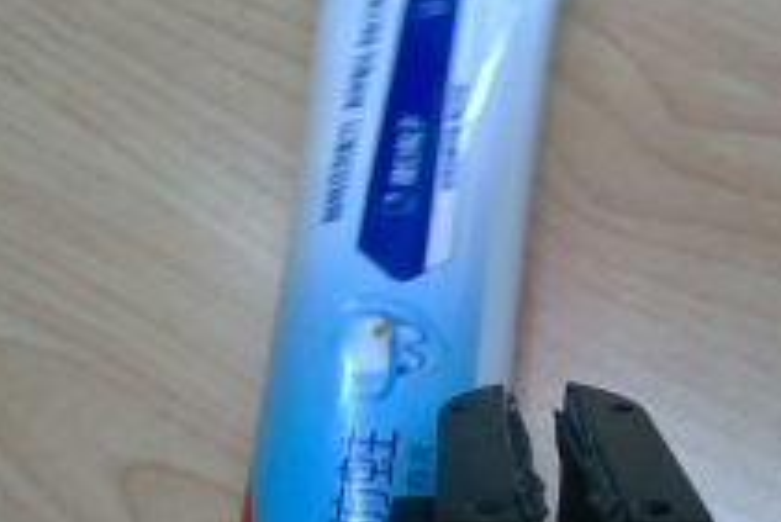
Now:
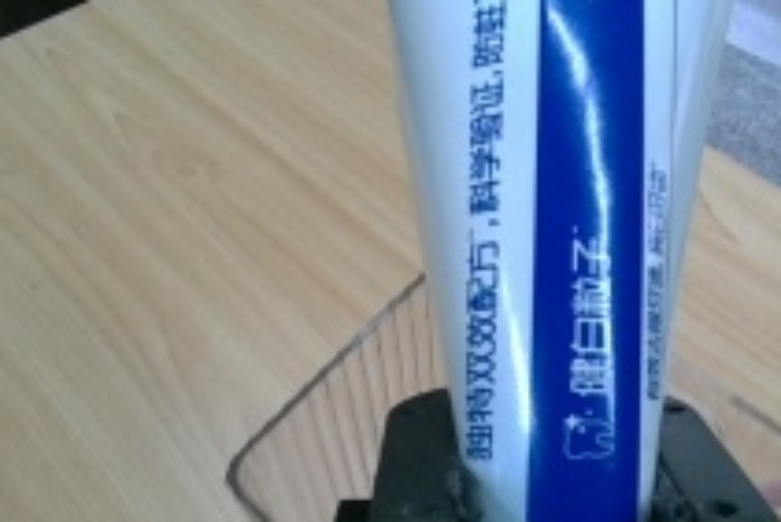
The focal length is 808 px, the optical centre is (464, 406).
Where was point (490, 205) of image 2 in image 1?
moved
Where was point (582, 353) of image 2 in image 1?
moved
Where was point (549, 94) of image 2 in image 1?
moved
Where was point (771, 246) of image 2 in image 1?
out of view
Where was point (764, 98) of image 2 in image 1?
out of view
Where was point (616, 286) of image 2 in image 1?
moved
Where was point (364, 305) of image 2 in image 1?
out of view
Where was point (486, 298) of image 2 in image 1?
moved
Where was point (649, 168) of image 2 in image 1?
moved
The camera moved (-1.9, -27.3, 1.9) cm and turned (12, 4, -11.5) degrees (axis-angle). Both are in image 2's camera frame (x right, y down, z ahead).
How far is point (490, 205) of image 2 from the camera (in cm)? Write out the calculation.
Match in image 1: it moved, so can't triangulate
Depth by eye ≈ 7.9 cm
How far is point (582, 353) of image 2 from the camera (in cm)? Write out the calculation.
Match in image 1: it moved, so can't triangulate
Depth by eye ≈ 7.9 cm
